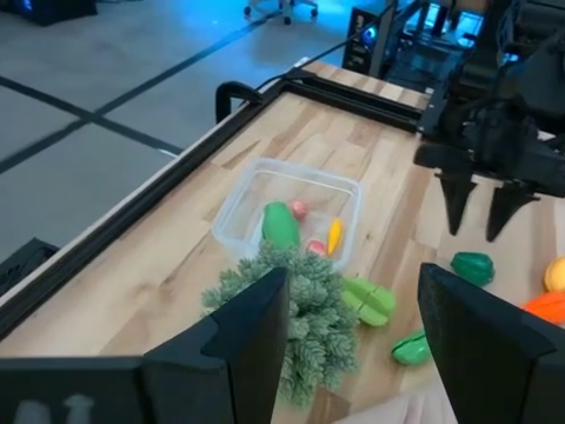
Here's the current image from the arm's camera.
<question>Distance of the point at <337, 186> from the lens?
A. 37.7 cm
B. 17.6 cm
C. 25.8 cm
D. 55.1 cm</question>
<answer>D</answer>
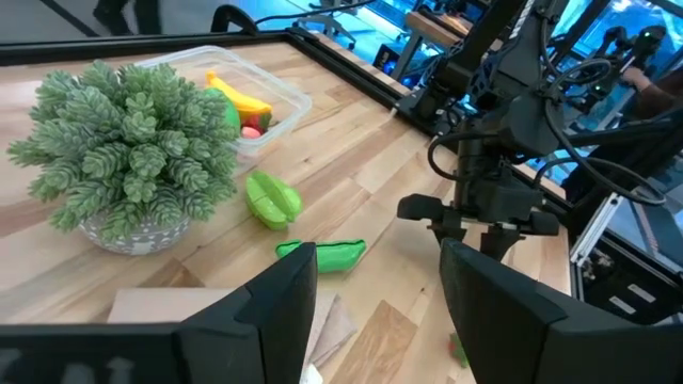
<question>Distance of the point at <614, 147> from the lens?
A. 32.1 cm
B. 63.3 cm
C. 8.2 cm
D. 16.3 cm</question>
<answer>B</answer>
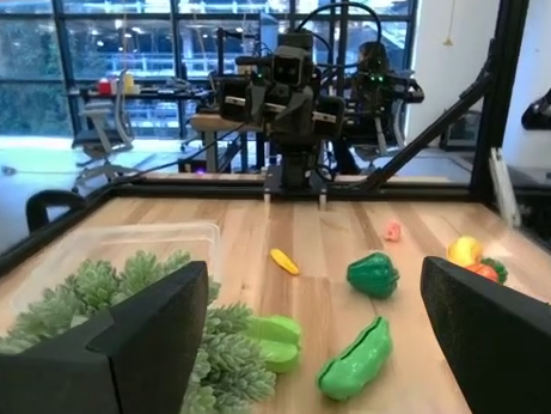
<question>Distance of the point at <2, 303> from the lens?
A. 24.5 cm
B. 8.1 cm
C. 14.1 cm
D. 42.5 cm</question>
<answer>D</answer>
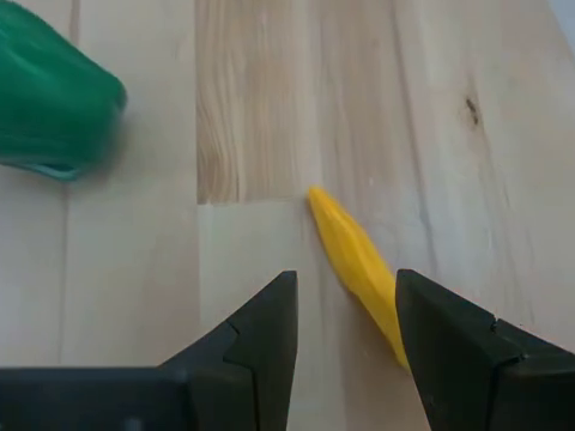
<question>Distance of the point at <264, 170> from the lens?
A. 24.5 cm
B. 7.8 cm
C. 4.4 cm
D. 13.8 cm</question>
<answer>D</answer>
